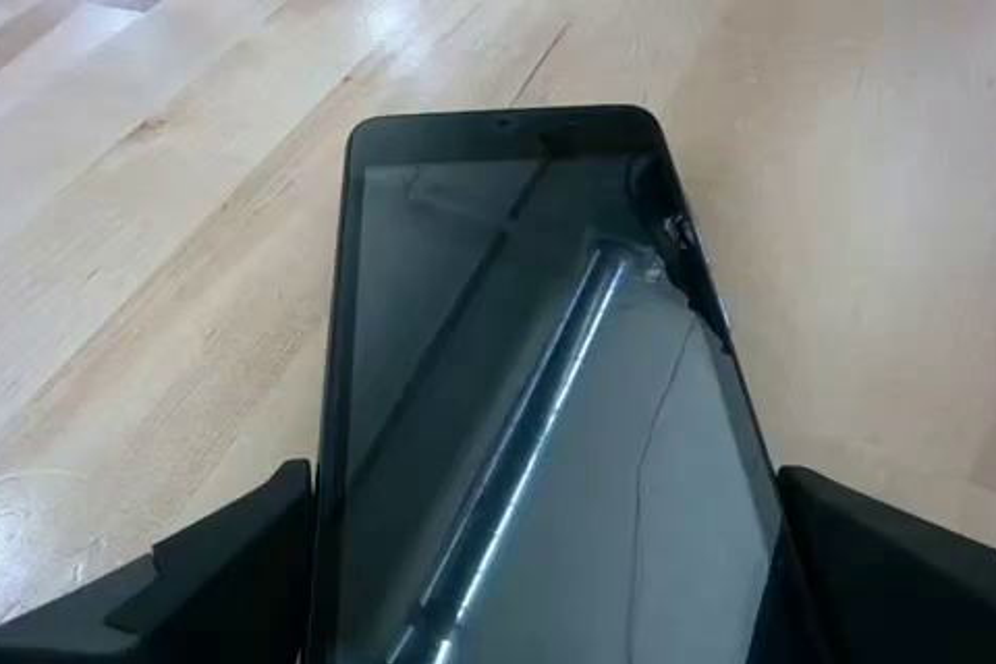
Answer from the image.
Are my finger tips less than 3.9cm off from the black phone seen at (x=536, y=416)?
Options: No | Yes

Yes

